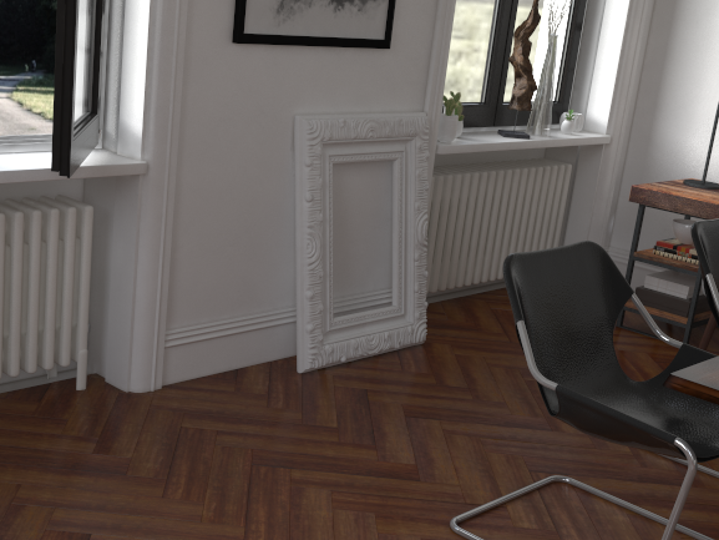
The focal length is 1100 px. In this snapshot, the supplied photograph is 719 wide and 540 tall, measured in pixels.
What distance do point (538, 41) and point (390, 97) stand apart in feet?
5.15

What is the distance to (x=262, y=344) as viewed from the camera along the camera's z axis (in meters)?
4.69

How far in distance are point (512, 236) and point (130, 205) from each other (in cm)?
271

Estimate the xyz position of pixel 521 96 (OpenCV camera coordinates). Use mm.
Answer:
(818, -880, 5763)

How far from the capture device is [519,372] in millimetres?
5008

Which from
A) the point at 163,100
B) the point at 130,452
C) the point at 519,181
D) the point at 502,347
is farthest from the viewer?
the point at 519,181

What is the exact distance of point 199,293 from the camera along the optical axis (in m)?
4.35

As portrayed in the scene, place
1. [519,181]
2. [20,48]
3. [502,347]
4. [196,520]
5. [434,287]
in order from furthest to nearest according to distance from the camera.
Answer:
1. [20,48]
2. [519,181]
3. [434,287]
4. [502,347]
5. [196,520]

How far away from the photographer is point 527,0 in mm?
5987

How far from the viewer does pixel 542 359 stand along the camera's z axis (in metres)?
3.33

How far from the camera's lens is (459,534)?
3.41m

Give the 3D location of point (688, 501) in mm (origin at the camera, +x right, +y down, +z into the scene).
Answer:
(1119, 794, 3873)

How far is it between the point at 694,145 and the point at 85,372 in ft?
12.4

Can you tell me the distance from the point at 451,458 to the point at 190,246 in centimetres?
128

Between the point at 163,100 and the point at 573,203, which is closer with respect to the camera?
the point at 163,100

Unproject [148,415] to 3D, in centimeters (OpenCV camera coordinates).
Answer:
(-77, 54, 400)

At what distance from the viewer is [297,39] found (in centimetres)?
437

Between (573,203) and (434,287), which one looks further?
(573,203)

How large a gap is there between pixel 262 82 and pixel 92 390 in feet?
4.48

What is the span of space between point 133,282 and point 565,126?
299cm

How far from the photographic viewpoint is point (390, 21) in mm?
4751

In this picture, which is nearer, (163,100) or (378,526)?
(378,526)

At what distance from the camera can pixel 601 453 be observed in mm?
4203
